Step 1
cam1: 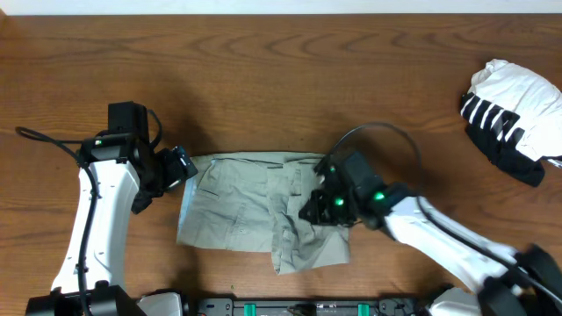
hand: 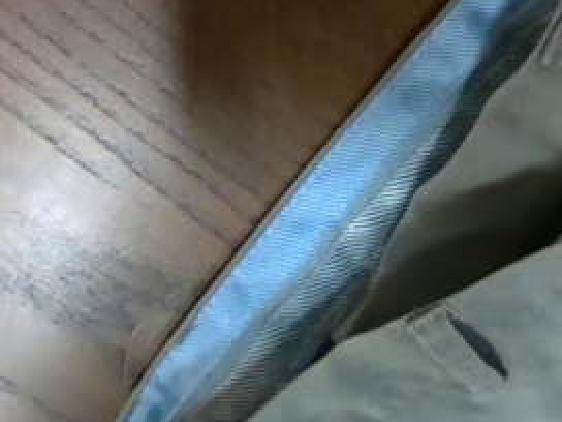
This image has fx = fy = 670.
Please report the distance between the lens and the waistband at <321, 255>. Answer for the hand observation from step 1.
185 mm
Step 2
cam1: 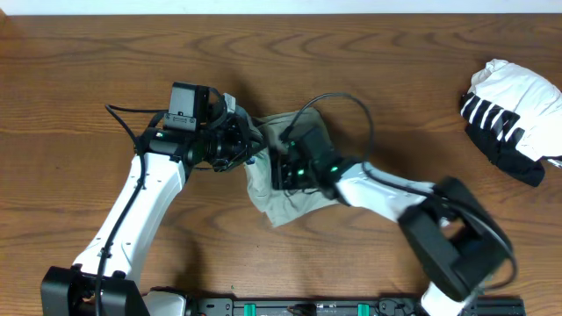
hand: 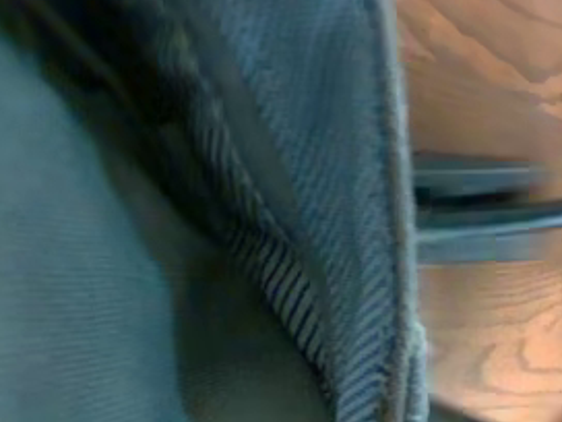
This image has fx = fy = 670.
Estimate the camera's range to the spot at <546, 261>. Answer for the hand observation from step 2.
552 mm
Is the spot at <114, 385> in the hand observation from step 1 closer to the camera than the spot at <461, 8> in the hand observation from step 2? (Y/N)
Y
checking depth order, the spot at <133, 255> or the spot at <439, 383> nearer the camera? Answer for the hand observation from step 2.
the spot at <133, 255>
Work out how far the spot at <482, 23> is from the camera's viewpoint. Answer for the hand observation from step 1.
169 mm
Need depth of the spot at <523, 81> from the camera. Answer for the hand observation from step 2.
439 mm
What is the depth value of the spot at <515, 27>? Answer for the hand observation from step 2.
414 mm
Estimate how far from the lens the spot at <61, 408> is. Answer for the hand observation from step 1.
211 mm
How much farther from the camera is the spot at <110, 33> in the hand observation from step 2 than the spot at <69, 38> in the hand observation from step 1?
30 mm
